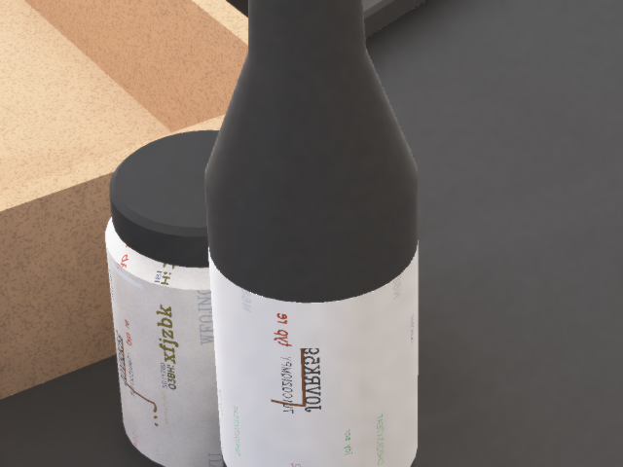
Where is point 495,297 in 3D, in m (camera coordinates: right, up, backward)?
(0.067, -0.023, -0.795)

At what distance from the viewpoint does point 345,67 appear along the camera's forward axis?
0.580m

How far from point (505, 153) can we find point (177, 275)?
0.793 feet

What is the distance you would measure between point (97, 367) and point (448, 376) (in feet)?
0.403

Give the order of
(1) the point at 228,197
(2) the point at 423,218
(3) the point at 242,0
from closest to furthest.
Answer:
(1) the point at 228,197
(2) the point at 423,218
(3) the point at 242,0

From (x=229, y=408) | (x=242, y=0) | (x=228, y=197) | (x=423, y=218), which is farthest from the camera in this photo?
(x=242, y=0)

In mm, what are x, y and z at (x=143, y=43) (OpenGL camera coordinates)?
(-68, 77, -883)

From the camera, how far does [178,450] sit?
706 millimetres

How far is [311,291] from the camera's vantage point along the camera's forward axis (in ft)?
1.968

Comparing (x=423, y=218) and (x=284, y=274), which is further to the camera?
(x=423, y=218)

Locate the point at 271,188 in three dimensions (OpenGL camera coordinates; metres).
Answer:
(-0.011, 0.012, -0.588)

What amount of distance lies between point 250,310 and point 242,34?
0.718 feet

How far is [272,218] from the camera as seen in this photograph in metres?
0.590

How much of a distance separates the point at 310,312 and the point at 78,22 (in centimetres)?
36.5

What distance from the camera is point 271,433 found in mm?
632

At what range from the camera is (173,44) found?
0.858m

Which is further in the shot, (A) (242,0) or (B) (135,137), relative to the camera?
(A) (242,0)

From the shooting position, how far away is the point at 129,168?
2.255 feet

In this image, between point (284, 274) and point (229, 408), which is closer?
point (284, 274)

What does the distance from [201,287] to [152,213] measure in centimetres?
2.7

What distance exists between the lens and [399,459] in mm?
650

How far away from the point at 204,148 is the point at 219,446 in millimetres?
96

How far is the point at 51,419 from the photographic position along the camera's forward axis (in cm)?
74.4
